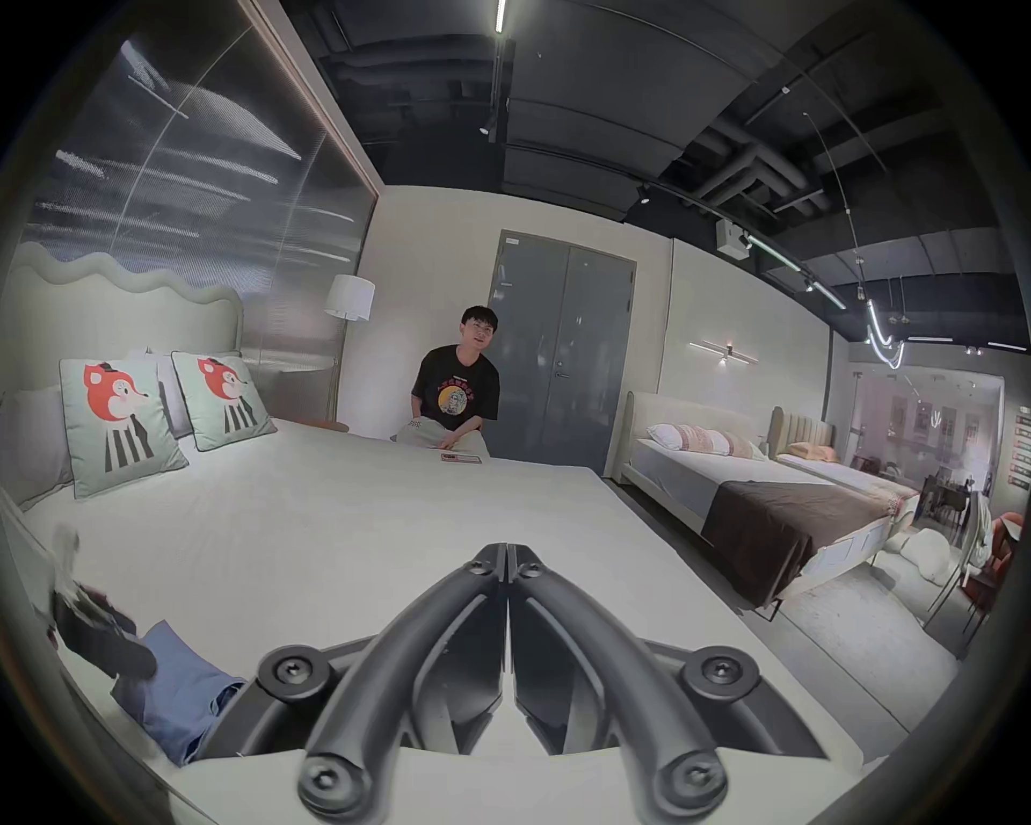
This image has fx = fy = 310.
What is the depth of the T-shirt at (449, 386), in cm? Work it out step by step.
True span: about 48.6 cm
Edges: (417, 375), (498, 403)
Span in pixels = sqrt((498 - 417)^2 + (403 - 375)^2) = 86 px
Distance from the camera = focal length * true span / span in pixels = 310 * 48.6 / 86 = 175.2 cm
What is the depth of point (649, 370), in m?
3.01
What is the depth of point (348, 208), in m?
2.08
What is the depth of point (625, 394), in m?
3.02
